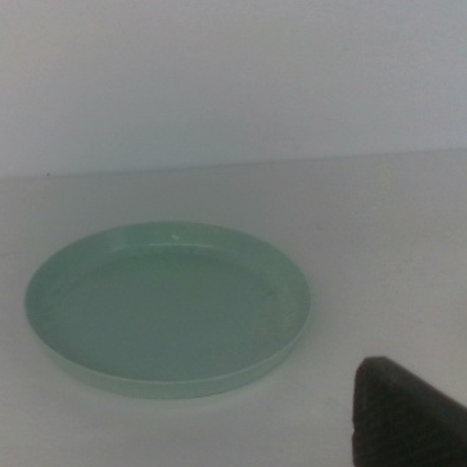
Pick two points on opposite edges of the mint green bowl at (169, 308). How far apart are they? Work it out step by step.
True size ≈ 18.0 cm
Opposite edges: (27, 310), (308, 310)
Apparent size = 308 - 27 = 281 px
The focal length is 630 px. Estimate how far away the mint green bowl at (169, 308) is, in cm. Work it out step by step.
Distance from the camera = focal length × true size / apparent size = 630 × 18.0 / 281 = 40.4 cm
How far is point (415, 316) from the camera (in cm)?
40.8
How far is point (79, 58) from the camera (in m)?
0.574
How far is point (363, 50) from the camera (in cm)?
59.0
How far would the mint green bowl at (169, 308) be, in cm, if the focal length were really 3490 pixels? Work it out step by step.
Distance from the camera = focal length × true size / apparent size = 3490 × 18.0 / 281 = 223.6 cm
